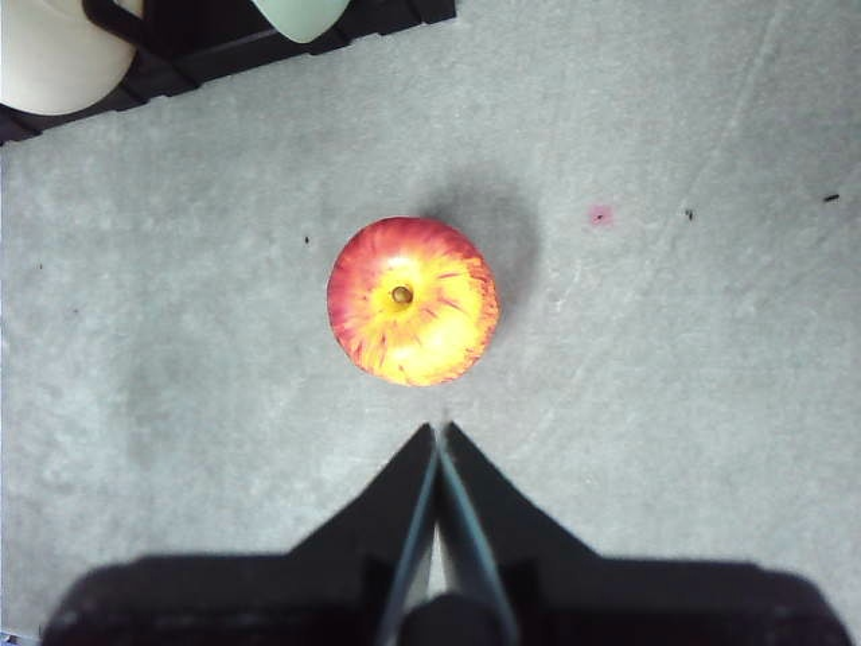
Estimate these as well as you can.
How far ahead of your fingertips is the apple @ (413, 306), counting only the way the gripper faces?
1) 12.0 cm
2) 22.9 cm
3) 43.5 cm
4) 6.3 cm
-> 1
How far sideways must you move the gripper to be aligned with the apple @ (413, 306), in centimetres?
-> left 1.1 cm
